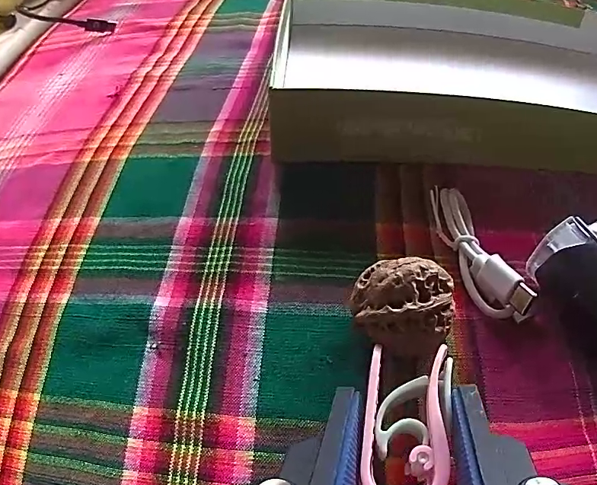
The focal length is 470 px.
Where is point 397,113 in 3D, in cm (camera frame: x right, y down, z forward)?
(3.7, -5.1, 17.7)

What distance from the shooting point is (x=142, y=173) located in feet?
0.662

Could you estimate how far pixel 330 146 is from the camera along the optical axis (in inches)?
7.53

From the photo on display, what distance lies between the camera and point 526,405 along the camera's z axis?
0.125 metres

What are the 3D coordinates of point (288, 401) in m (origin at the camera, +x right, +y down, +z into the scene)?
(-0.004, 0.047, 0.133)

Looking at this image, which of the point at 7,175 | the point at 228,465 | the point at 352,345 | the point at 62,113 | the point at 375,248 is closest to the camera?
the point at 228,465

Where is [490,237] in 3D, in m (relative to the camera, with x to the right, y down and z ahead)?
(0.074, -0.002, 0.170)

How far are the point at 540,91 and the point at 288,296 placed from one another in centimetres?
19.8

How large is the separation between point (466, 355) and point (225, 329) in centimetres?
7.8

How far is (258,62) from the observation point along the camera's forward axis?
0.861ft

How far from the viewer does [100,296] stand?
16.1 cm

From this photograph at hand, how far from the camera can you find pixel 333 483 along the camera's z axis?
7.6 cm

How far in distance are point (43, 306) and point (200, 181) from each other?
0.270 feet

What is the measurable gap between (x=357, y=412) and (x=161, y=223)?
0.377 feet

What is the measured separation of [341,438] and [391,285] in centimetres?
4.9

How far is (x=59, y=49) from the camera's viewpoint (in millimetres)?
303

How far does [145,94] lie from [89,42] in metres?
0.114

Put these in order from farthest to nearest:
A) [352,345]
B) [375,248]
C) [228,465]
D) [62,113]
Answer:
[62,113] > [375,248] > [352,345] > [228,465]

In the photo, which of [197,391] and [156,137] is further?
[156,137]

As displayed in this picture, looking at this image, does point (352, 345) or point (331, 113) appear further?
point (331, 113)

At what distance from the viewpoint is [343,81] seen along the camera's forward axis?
24.1cm

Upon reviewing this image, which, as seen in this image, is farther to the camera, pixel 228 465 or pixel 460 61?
pixel 460 61

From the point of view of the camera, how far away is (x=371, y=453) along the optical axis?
0.361 ft
